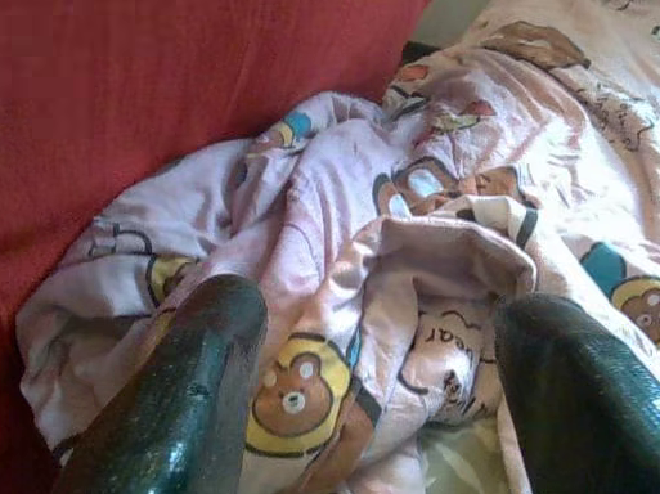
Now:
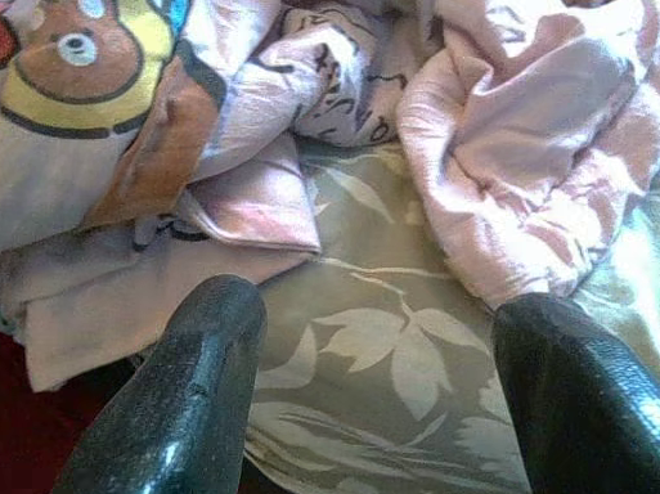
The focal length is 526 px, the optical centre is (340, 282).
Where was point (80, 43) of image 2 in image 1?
[296, 397]
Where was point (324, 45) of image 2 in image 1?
[452, 371]
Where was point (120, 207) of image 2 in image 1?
[295, 493]
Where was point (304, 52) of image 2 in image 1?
[437, 377]
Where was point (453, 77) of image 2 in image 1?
hidden
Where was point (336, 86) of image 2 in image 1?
[455, 399]
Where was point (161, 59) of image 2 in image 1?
[342, 397]
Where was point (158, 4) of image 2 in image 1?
[344, 354]
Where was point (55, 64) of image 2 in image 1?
[279, 413]
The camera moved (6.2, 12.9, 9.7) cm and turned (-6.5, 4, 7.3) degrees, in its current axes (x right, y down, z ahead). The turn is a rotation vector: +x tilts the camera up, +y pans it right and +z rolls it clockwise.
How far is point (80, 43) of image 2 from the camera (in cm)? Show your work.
Match in image 1: (296, 397)
Lens distortion: small
Without the rotation = (296, 397) rotated by (6.5, -4, -7.3) degrees = (271, 343)
Disparity in y = 343 − 43 = 300 px
Pixels from centre = 343 − 282 = 61 px
Depth = (focal length × move down − pixels from centre × move ahead) / disparity = (526 × 12.9 − 61 × 9.7) / 300 = (6785.4 − 591.7) / 300 = 6193.7 / 300 = 20.6 cm
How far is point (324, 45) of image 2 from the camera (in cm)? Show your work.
Match in image 1: (452, 371)
Lens distortion: small
Without the rotation = (452, 371) rotated by (6.5, -4, -7.3) degrees = (420, 298)
Disparity in y = 298 − 45 = 253 px
Pixels from centre = 298 − 282 = 16 px
Depth = (focal length × move down − pixels from centre × move ahead) / disparity = (526 × 12.9 − 16 × 9.7) / 253 = (6785.4 − 155.2) / 253 = 6630.2 / 253 = 26.2 cm
